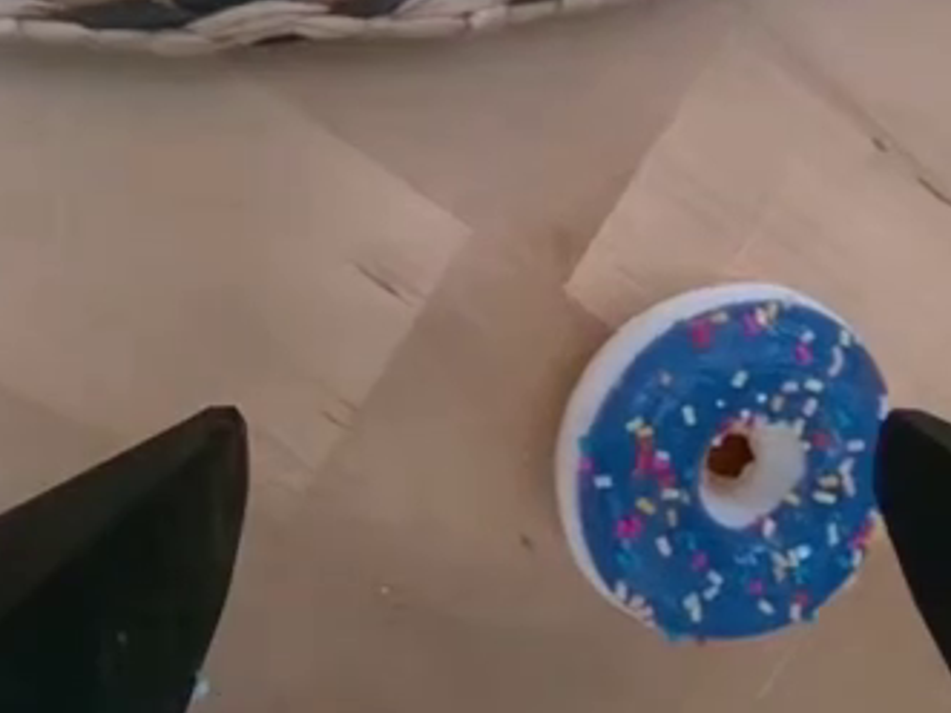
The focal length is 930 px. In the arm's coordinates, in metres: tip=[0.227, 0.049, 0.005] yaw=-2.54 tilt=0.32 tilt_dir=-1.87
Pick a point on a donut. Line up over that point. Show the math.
Donut: at (722, 415)
Going straight down, the gripper lands at: (531, 397)
Gap right in the image ≈ 0.022 m
Gap up in the image ≈ 0.001 m
Image right, in the arm's axes = (cos(yaw), sin(yaw)) = (cos(-2.54), sin(-2.54)) = (-0.824, -0.566)
Image up, in the arm's axes = (-sin(yaw), cos(yaw)) = (0.566, -0.824)
Move = gap right * image right + gap up * image up = 0.022 * (-0.824, -0.566) + 0.001 * (0.566, -0.824) = (-0.018, -0.013) m
New position = tip + move = (0.227, 0.049) + (-0.018, -0.013) = (0.209, 0.036) m
Distance to move = sqrt((-0.018)^2 + (-0.013)^2) = 0.022 m
Already lined up (within 0.02 m)? 0.022 >= 0.02, so no
